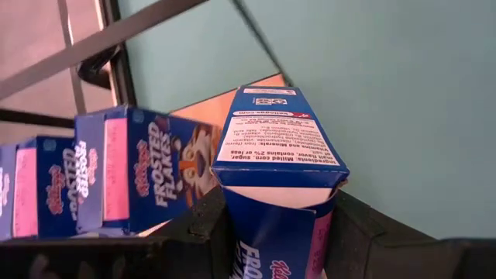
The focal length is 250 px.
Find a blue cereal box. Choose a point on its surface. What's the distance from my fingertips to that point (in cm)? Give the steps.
Where the fingertips would meet: at (273, 185), depth ~ 11.0 cm
Blue cereal box: at (280, 167), depth ~ 7.1 cm
Ahead = object depth - fingertip depth = 7.1 - 11.0 = -3.9 cm
Right of the fingertips ~ -0.2 cm
Down from the fingertips ~ -1.2 cm
Straight-line distance = sqrt(ahead**2 + right**2 + down**2) = sqrt((-3.9)**2 + (-0.2)**2 + (-1.2)**2) = 4.1 cm
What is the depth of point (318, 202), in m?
0.069
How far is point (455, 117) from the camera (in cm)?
22.4
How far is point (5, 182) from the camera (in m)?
0.161
